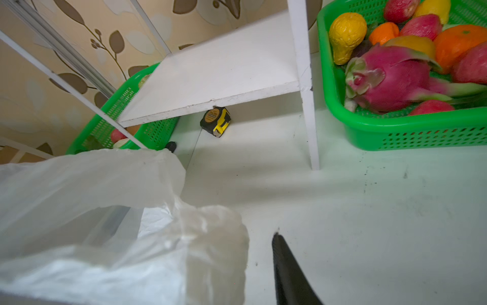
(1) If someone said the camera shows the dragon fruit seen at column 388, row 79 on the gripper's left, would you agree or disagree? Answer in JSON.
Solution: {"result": "disagree"}
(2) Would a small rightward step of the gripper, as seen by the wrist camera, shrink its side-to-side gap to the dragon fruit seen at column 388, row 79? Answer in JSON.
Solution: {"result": "yes"}
